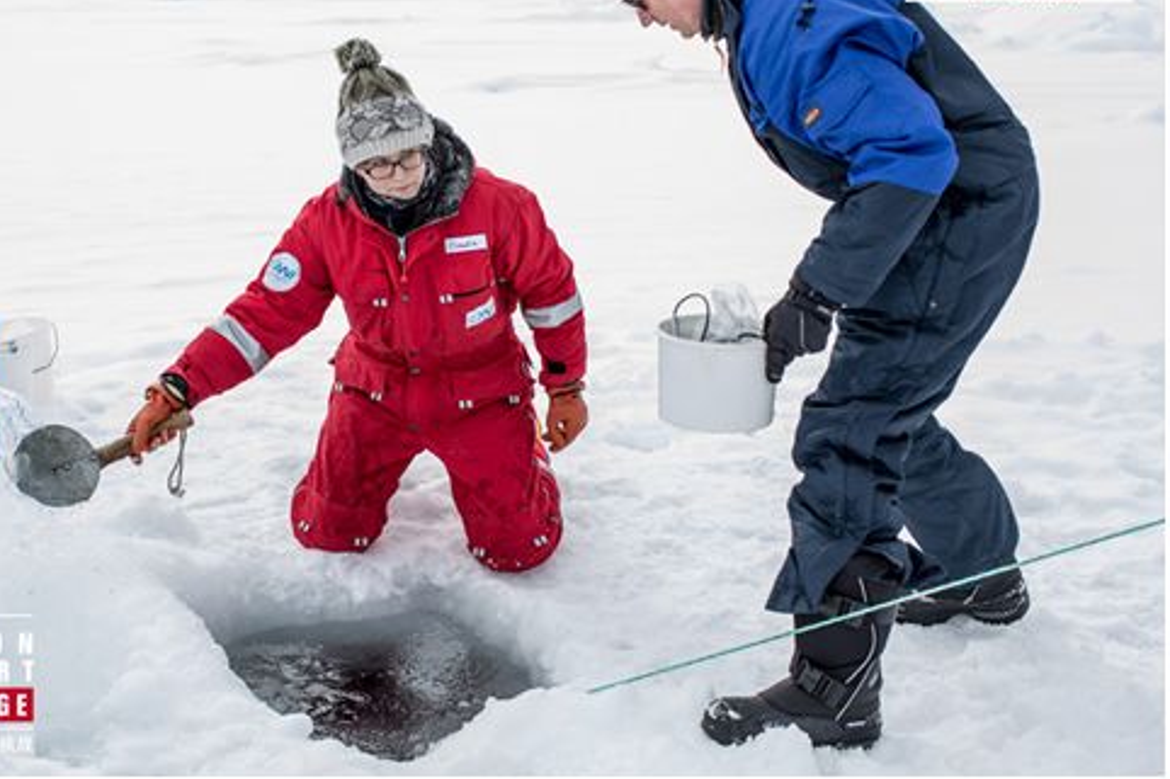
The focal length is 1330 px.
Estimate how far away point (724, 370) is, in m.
2.92
